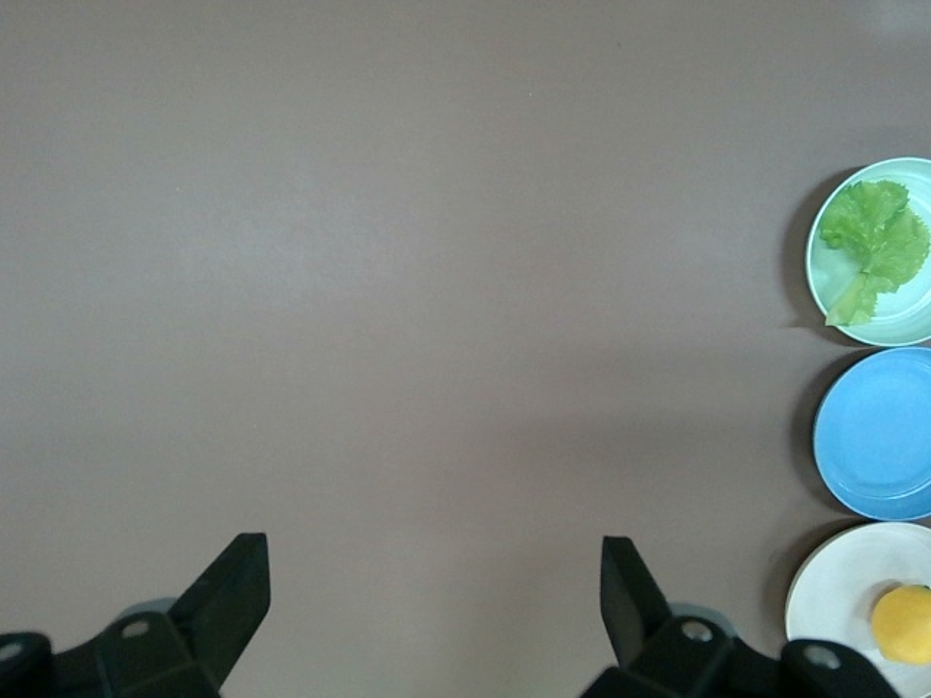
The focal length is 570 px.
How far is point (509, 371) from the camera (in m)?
0.631
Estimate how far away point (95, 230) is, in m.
0.609
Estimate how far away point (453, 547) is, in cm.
65.4
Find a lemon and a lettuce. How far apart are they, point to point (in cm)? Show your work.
Lemon: at (899, 621), depth ~ 62.0 cm
Lettuce: at (870, 221), depth ~ 59.9 cm
Gap across the image ~ 44.1 cm
Depth gap = 62.0 - 59.9 = 2.1 cm
Distance = sqrt(gap across the image**2 + depth gap**2) = sqrt(44.1**2 + 2.1**2) = 44.1 cm
